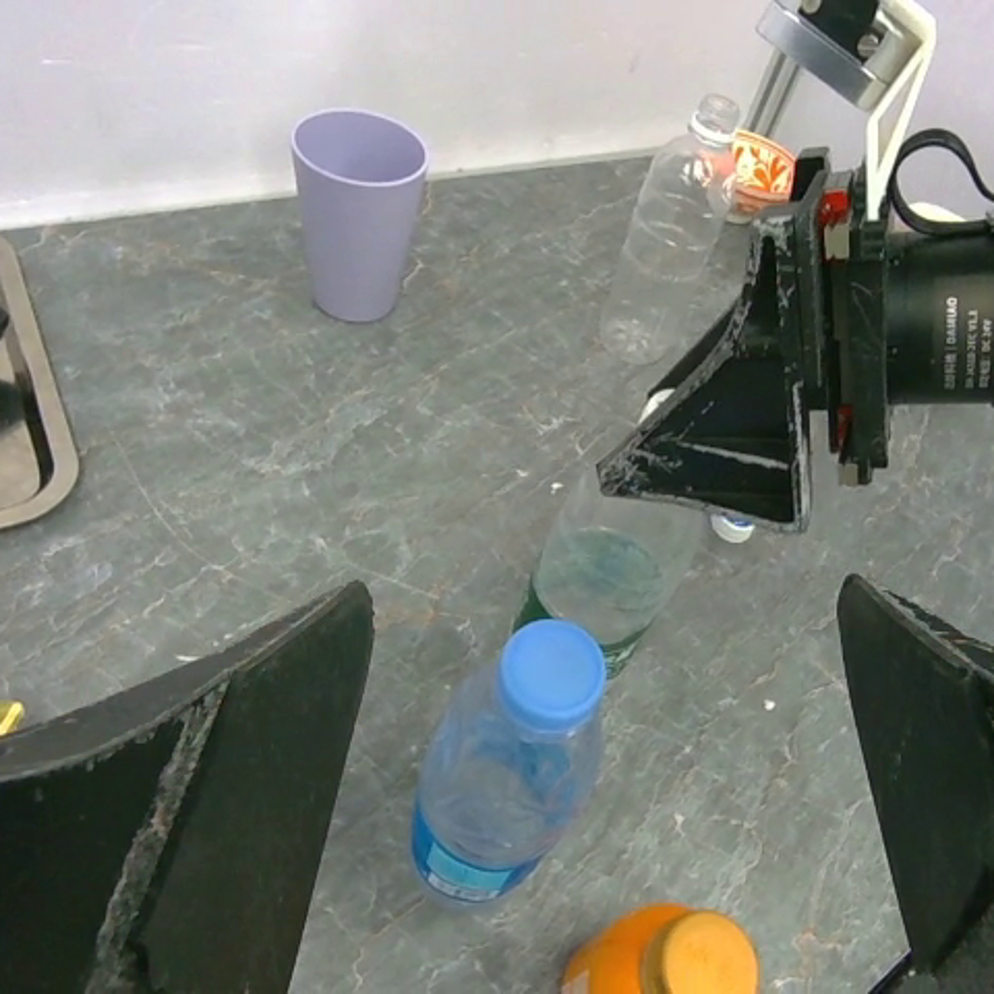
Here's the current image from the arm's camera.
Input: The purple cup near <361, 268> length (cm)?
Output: roughly 14.4 centimeters
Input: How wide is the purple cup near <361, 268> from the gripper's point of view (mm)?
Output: roughly 74 millimeters
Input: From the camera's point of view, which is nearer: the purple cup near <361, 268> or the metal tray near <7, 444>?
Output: the metal tray
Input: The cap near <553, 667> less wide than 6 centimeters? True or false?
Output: true
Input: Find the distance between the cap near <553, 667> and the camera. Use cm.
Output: roughly 23.8 centimeters
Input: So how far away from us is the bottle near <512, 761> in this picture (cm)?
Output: roughly 25.1 centimeters
